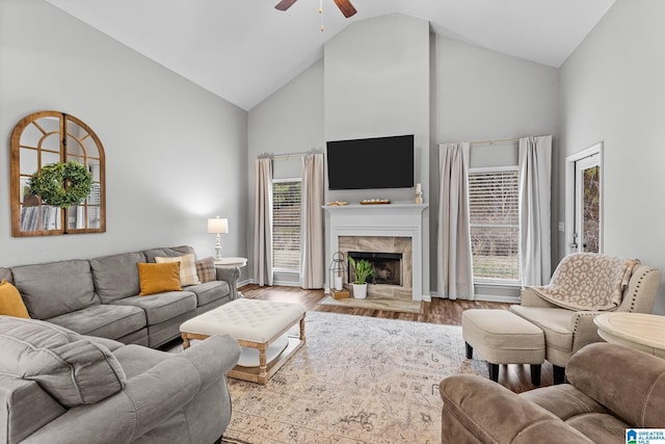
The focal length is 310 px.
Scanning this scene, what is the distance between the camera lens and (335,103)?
5.21 m

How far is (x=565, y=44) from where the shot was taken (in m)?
3.94

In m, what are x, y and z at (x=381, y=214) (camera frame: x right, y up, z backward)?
(0.78, 0.11, -4.90)

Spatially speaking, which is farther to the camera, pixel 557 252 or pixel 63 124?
pixel 557 252

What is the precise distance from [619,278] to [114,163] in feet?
16.6

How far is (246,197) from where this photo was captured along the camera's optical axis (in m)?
6.17

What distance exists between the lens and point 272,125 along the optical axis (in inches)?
235

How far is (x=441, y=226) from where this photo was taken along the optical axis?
4.86 metres

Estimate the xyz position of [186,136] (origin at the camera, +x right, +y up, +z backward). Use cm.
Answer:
(-220, 128, -468)

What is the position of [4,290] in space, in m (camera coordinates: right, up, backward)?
(-2.40, -0.50, -2.28)

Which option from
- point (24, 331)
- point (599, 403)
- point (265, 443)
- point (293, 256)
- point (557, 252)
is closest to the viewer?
point (24, 331)

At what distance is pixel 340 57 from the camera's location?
17.0 ft

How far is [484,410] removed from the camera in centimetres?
111

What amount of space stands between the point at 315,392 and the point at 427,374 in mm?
959

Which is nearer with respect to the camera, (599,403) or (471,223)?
(599,403)

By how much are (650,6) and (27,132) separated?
5.44m

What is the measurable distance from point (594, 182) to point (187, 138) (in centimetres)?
542

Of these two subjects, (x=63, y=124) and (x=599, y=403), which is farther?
(x=63, y=124)

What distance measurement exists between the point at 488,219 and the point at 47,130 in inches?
219

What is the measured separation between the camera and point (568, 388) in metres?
1.54

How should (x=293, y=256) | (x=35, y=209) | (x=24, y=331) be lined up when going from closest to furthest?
1. (x=24, y=331)
2. (x=35, y=209)
3. (x=293, y=256)

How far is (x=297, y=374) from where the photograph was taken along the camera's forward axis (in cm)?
264

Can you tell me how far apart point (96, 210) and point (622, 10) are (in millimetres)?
5630
